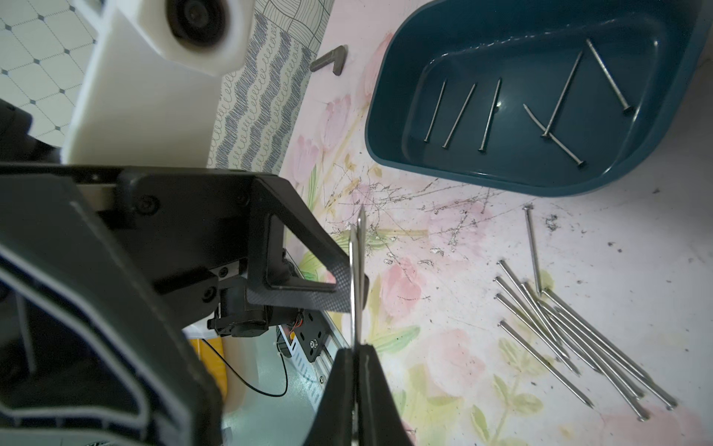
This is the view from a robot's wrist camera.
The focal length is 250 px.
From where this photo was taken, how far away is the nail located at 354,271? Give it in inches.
3.7 in.

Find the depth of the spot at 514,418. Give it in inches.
8.7 in.

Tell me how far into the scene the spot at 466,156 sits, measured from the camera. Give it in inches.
10.9 in.

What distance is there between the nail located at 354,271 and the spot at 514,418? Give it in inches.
9.4 in.

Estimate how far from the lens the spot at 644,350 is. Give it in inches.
6.8 in.

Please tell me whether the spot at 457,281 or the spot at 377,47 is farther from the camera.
The spot at 377,47.

